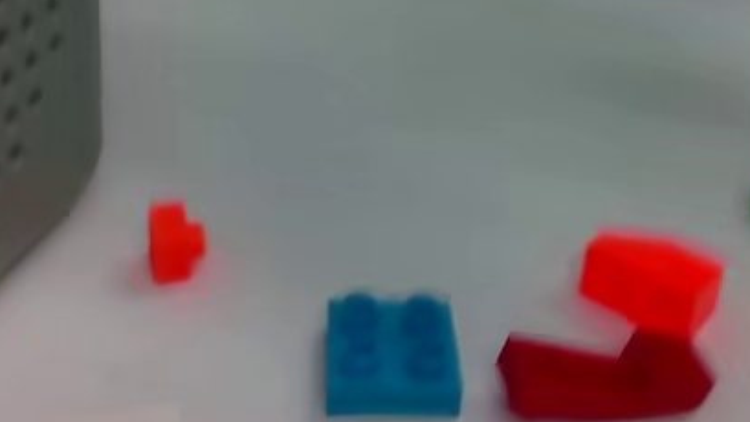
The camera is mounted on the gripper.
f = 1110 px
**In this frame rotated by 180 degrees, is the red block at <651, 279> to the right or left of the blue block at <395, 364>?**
Left

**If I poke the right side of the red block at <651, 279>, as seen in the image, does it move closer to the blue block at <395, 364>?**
Yes

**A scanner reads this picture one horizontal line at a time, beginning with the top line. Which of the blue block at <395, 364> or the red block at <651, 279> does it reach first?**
The red block

